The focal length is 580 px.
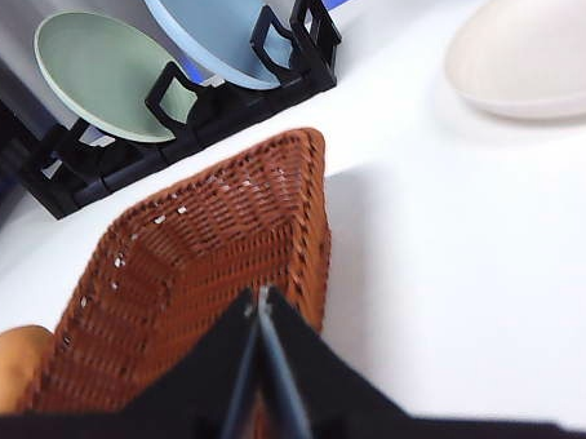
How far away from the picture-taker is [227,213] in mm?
426

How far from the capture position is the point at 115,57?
668 millimetres

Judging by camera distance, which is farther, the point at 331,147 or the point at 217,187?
the point at 331,147

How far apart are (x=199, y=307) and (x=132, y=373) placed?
6.0 cm

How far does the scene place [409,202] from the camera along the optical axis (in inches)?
15.18

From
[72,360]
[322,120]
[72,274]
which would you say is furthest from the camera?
[72,274]

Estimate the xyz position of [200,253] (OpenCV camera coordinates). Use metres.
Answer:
(-0.071, 0.026, 0.446)

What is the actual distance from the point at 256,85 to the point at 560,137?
30.3 cm

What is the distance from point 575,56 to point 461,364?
239 millimetres

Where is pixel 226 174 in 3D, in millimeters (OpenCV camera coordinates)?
(-47, -32, 411)

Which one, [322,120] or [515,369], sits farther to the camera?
[322,120]

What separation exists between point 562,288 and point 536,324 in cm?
2.2

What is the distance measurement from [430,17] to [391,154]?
0.691 feet

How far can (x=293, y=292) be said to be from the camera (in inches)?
11.29

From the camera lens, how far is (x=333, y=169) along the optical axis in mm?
463

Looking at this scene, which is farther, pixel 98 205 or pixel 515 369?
pixel 98 205

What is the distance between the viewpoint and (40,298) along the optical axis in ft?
1.89

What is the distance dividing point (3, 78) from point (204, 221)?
59.8cm

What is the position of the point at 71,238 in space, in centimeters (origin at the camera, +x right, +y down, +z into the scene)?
(-25.2, 2.1, 65.1)

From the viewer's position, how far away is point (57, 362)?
35.1 cm

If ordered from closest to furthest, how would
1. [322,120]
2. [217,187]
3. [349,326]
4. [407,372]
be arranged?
[407,372]
[349,326]
[217,187]
[322,120]

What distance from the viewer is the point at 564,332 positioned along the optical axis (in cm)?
26.6

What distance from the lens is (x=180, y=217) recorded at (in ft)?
1.42
